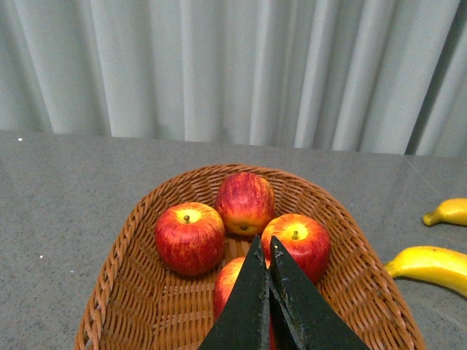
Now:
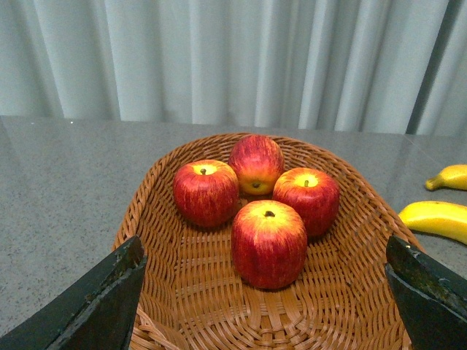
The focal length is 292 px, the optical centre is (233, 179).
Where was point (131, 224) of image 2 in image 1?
[105, 287]
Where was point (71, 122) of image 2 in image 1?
[60, 139]
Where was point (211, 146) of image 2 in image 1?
[200, 180]
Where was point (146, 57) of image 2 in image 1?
[137, 73]
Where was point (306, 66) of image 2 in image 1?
[303, 84]
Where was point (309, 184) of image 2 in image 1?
[299, 236]
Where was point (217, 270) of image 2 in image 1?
[198, 329]
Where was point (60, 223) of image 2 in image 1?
[39, 265]
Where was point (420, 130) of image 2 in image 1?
[420, 150]
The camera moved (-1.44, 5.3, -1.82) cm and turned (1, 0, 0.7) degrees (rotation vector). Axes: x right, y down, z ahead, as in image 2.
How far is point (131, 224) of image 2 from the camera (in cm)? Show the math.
Same point in image 1: (105, 287)
Lens distortion: small
Without the rotation = (105, 287) rotated by (-1, 0, -0.7) degrees = (106, 294)
Shift in y = 294 - 224 = 70 px
Pixels from centre = 294 - 179 = 115 px
Depth = (focal length * move down - pixels from centre * move ahead) / shift = (292 * 5.3 - 115 * (-1.82)) / 70 = (1547.6 - (-209.3)) / 70 = 1756.9 / 70 = 25.1 cm
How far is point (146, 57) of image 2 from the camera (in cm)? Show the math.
Same point in image 1: (137, 73)
Lens distortion: small
Without the rotation = (137, 73) rotated by (-1, 0, -0.7) degrees = (136, 80)
Shift in y = 80 - 57 = 23 px
Pixels from centre = 80 - 179 = -99 px
Depth = (focal length * move down - pixels from centre * move ahead) / shift = (292 * 5.3 - (-99) * (-1.82)) / 23 = (1547.6 - 180.18) / 23 = 1367.42 / 23 = 59.5 cm
